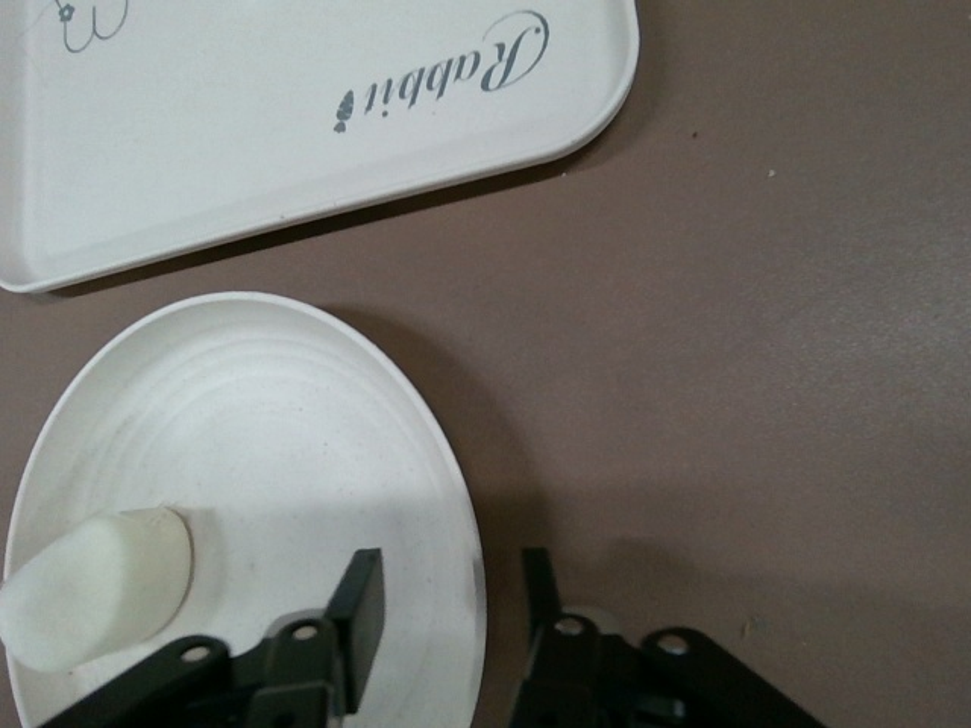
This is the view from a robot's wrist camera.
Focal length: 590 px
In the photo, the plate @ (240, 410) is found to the left of the gripper.
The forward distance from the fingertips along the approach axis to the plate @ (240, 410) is 7 cm.
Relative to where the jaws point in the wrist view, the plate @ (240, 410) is 4 cm up.
